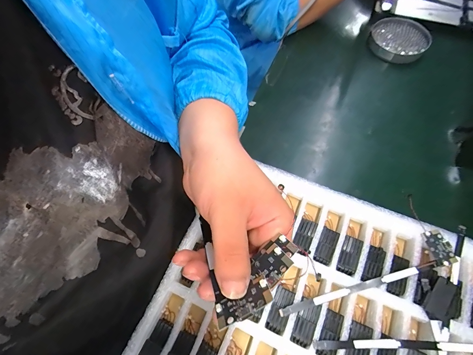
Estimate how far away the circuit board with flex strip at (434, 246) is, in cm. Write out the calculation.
Edge pixels: (280, 309), (456, 256)
Physical size ≈ 18.6 cm
Apparent size = √((456 − 280)² + (309 − 256)²) = 184 px
Focal length ≈ 250 px
Depth = focal length × physical size ÷ apparent size = 250 × 18.6 ÷ 184 = 25.3 cm
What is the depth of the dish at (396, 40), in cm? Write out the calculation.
Edge pixels: (367, 40), (432, 40)
Physical size ≈ 13.5 cm
Apparent size = 432 − 367 = 65 px
Depth = focal length × physical size ÷ apparent size = 250 × 13.5 ÷ 65 = 51.9 cm
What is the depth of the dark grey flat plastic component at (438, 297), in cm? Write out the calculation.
Edge pixels: (451, 282), (432, 319)
Physical size ≈ 4.1 cm
Apparent size = √((451 − 432)² + (319 − 282)²) = 42 px
Depth = focal length × physical size ÷ apparent size = 250 × 4.1 ÷ 42 = 24.4 cm
